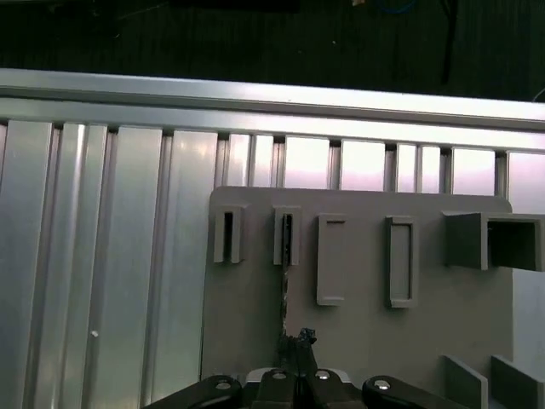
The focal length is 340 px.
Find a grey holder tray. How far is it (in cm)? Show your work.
Pixel: (400, 280)
Endpoints: (205, 291), (511, 303)
Span in pixels = √((511 - 205)² + (303 - 291)²) = 306 px
Actual span ≈ 20.7 cm
Depth = focal length · actual span / span in pixels = 340 · 20.7 / 306 = 23.0 cm
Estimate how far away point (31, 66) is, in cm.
106.9
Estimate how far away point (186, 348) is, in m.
0.228
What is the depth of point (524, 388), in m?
0.195
